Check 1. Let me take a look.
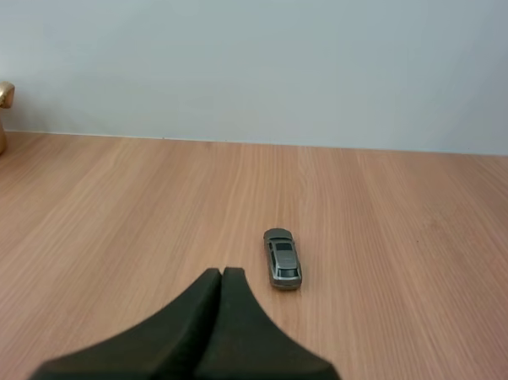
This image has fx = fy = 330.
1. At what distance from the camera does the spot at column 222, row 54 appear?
In camera coordinates, the spot at column 222, row 54 has a depth of 42.1cm.
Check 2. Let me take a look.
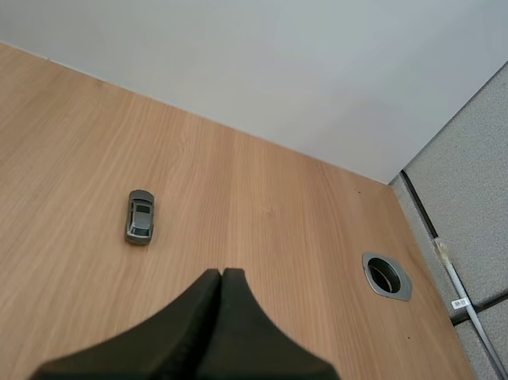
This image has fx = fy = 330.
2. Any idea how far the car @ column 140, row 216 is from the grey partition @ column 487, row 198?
Measured point to point, the car @ column 140, row 216 and the grey partition @ column 487, row 198 are 47.1cm apart.
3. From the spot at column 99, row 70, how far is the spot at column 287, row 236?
Taking depth into account, the spot at column 99, row 70 and the spot at column 287, row 236 are 36.1cm apart.
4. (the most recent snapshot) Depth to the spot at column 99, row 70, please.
The camera's distance to the spot at column 99, row 70 comes out to 47.8cm.
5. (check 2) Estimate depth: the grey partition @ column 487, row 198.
The grey partition @ column 487, row 198 appears at a camera distance of 46.2cm.
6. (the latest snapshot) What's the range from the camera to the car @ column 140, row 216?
From the lens, the car @ column 140, row 216 is about 33.1cm away.
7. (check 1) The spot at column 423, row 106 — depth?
From the lens, the spot at column 423, row 106 is about 43.8cm away.
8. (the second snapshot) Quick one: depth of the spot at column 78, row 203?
The camera sees the spot at column 78, row 203 at a depth of 33.6cm.
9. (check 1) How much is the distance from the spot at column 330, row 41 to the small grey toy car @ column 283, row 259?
The actual distance between the spot at column 330, row 41 and the small grey toy car @ column 283, row 259 is close to 28.4cm.
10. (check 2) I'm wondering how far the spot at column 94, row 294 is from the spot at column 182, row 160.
distance from the spot at column 182, row 160 to the spot at column 94, row 294 is roughly 21.1cm
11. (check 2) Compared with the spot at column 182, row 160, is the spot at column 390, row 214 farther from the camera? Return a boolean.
True
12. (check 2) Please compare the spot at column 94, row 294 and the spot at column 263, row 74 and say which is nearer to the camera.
Of the two, the spot at column 94, row 294 and the spot at column 263, row 74, the one nearest the camera is the spot at column 94, row 294.
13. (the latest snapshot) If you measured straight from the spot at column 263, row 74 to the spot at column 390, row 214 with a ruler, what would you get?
Taking depth into account, the spot at column 263, row 74 and the spot at column 390, row 214 are 32.9cm apart.
